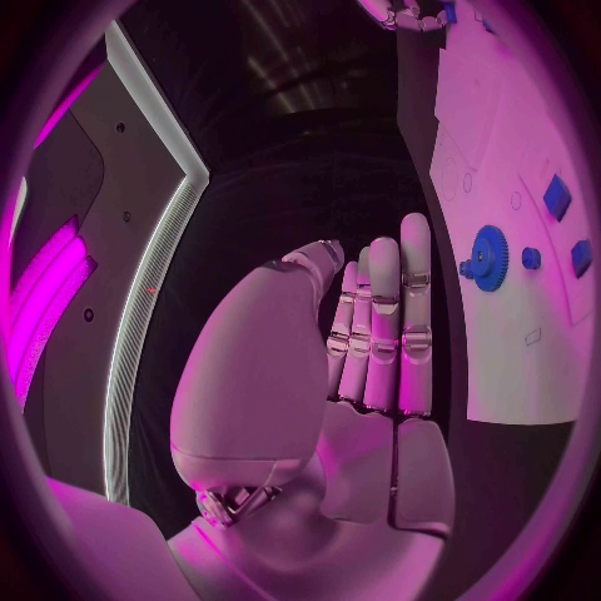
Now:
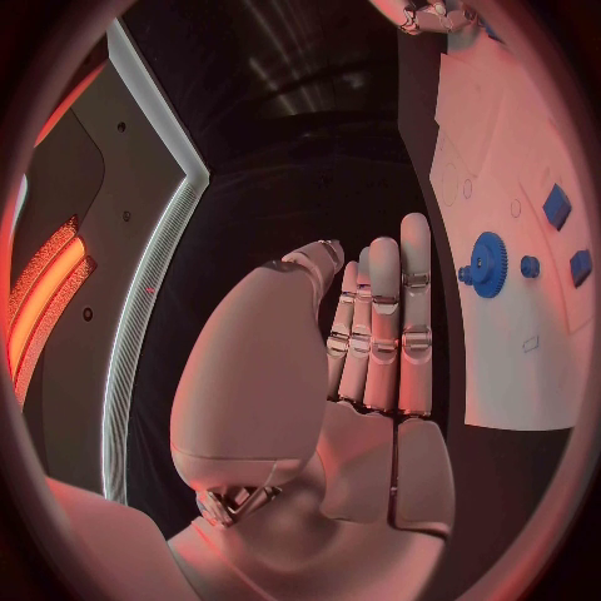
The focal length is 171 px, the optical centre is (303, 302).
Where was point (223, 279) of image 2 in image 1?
[224, 278]
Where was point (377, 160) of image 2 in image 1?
[377, 157]
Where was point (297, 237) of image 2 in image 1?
[297, 235]
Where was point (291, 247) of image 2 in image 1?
[291, 247]
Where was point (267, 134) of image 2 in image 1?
[266, 133]
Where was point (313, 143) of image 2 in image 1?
[313, 141]
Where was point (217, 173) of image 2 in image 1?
[217, 172]
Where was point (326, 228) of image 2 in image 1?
[325, 227]
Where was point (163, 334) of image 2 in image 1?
[164, 334]
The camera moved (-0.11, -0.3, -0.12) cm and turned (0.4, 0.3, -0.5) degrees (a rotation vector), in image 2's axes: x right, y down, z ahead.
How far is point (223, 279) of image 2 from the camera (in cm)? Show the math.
Match in image 1: (224, 278)
Lens distortion: small
Without the rotation = (224, 278) rotated by (-0.4, -0.3, 0.5) degrees = (223, 278)
Parallax in y = 278 − 279 = -1 px, too small to triangulate
Estimated depth ≈ 92.6 cm
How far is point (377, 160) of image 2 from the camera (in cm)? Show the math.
Match in image 1: (377, 157)
Lens distortion: too large to triangulate
Estimated depth ≈ 86.9 cm
